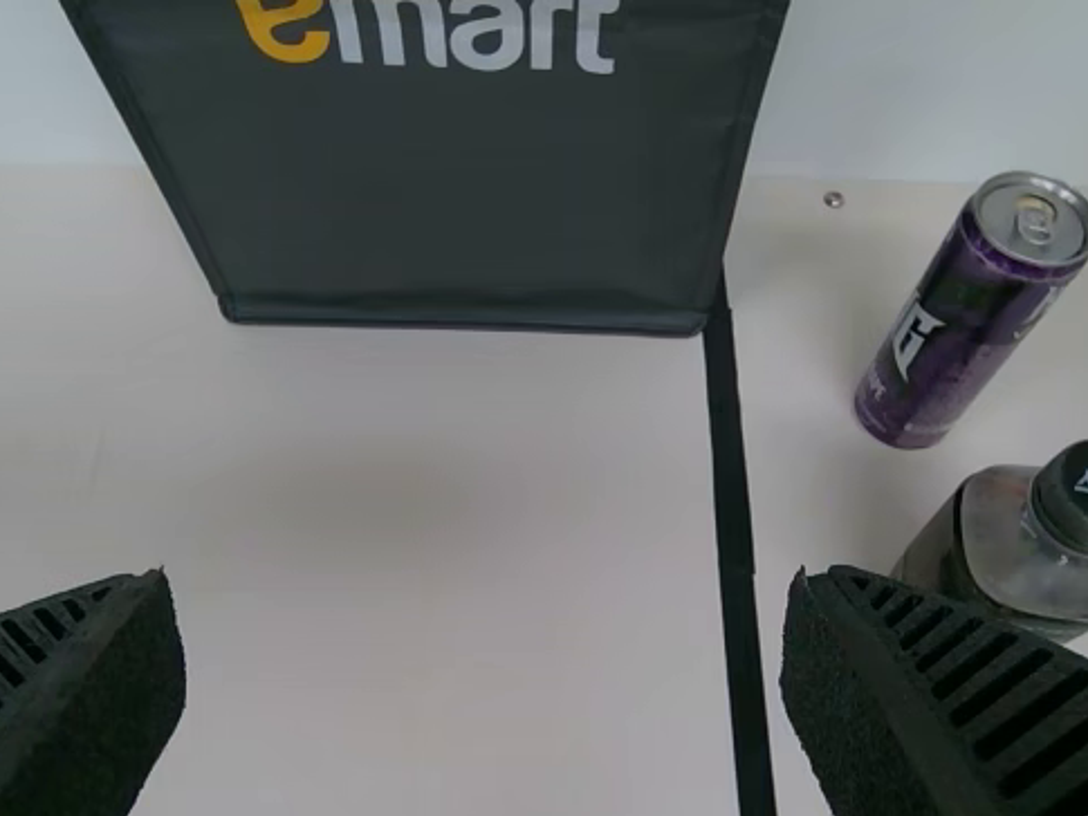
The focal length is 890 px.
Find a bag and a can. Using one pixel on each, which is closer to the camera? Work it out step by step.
Bag: at (407, 162), depth ≈ 41.9 cm
Can: at (1021, 240), depth ≈ 37.6 cm
Compare the depths: 37.6 < 41.9
Closer to the camera: can
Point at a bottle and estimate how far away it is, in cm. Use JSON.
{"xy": [1030, 543], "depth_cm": 32.6}
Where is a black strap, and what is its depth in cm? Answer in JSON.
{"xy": [721, 379], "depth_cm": 52.2}
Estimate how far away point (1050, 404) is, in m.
0.520
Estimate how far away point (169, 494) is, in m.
0.483
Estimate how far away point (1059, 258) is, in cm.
37.3
